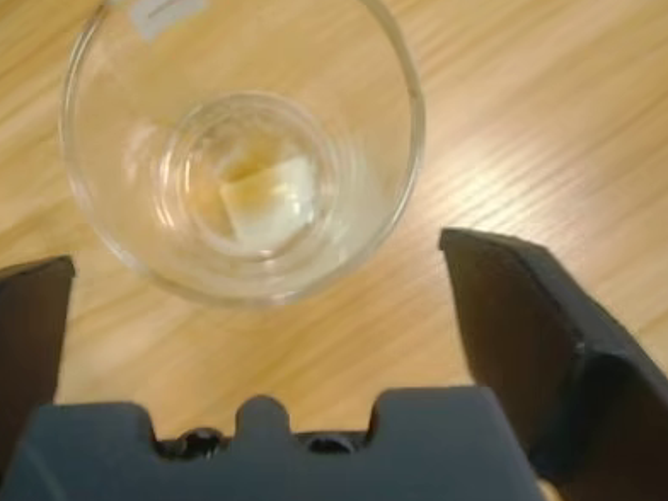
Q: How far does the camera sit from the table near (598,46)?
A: 19.7 centimeters.
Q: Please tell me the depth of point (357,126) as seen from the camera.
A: 18.6 centimeters.
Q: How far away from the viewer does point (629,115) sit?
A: 19.8 centimeters.
